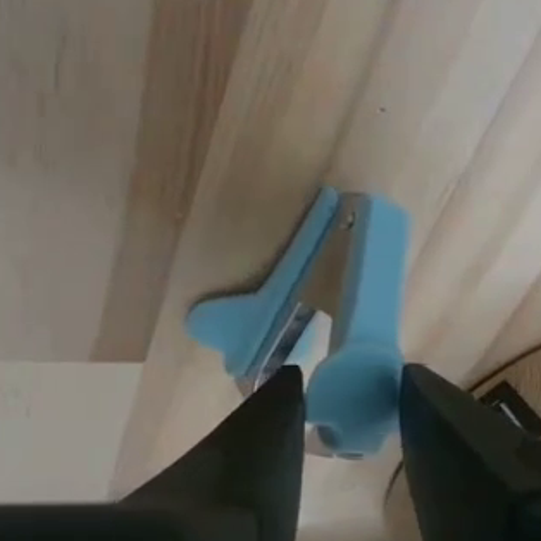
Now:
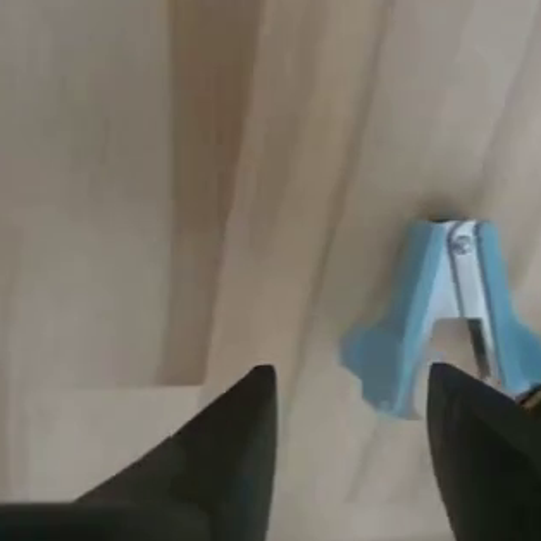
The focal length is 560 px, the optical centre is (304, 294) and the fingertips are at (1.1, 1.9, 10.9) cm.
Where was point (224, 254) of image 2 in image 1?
[189, 218]
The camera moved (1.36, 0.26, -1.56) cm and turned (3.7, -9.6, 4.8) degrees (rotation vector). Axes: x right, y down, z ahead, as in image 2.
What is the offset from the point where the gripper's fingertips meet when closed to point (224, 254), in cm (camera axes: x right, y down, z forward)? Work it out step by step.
Match in image 1: (189, 218)
Lens distortion: small
Without the rotation = (189, 218) rotated by (-3.7, 9.6, -4.8) degrees = (280, 262)
Disparity in x = 280 − 224 = 56 px
Pixels from centre = 280 − 304 = -24 px
Depth = (focal length × move right − pixels from centre × move ahead) / disparity = (560 × 1.36 − (-24) × (-1.56)) / 56 = (761.6 − 37.44) / 56 = 724.16 / 56 = 12.9 cm
Right of the camera = (x − centre x) × depth / focal length = (224 − 304) × 12.9 / 560 = -1.8 cm
Down from the camera = (y − centre y) × depth / focal length = (254 − 294) × 12.9 / 560 = -0.9 cm
Offset = (right, down, depth) − fingertips = (-1.8, -0.9, 12.9) − (1.1, 1.9, 10.9) = (-2.9, -2.8, 2.0) cm
Would closing now pinch that exact spot? no
